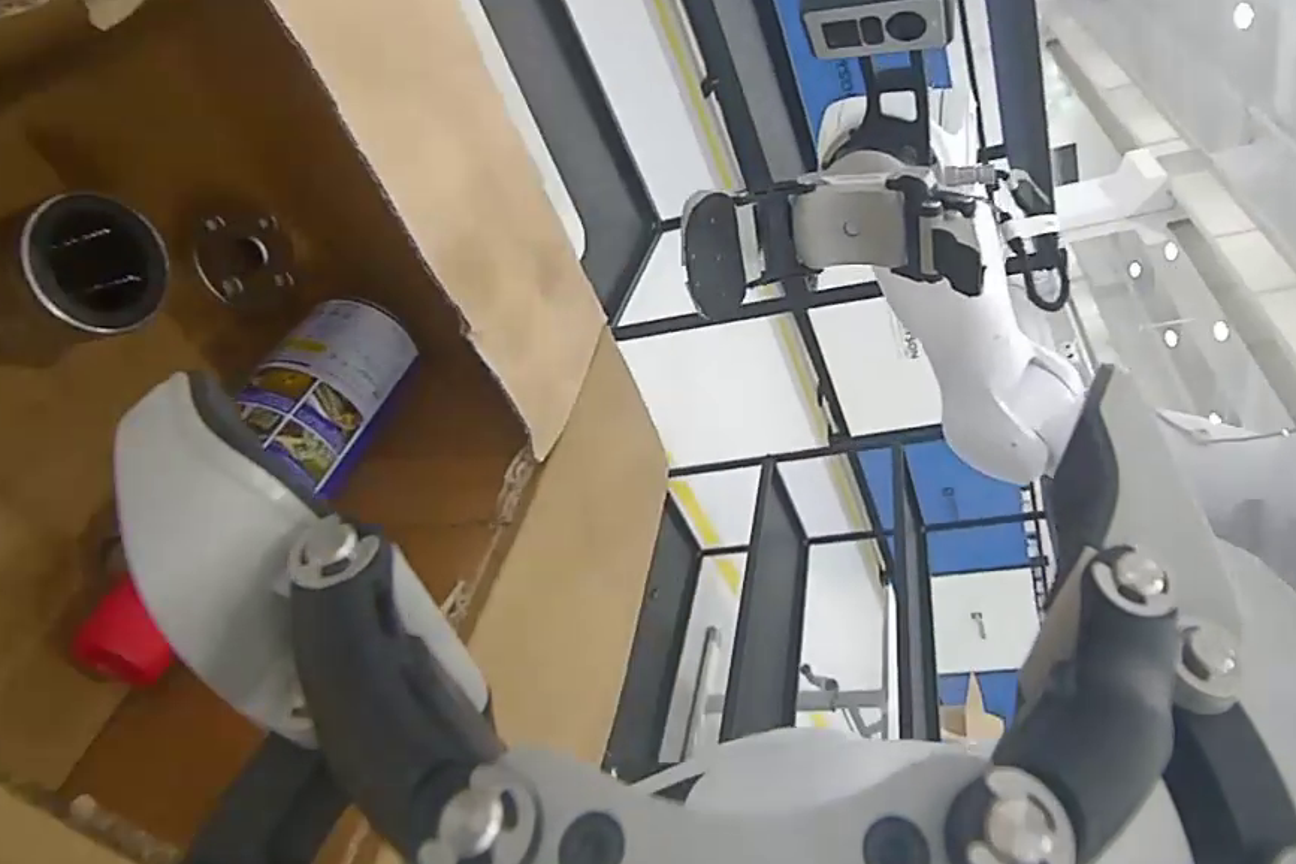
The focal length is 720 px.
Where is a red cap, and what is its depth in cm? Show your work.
Pixel: (121, 639)
Opposite edges: (92, 611), (171, 664)
Apparent size = sqrt((171 - 92)**2 + (664 - 611)**2) = 95 px
Physical size ~ 3.4 cm
Depth = focal length * physical size / apparent size = 720 * 3.4 / 95 = 25.8 cm
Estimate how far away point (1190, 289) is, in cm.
539.3
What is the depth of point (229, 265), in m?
0.345
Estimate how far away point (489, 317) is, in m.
0.302
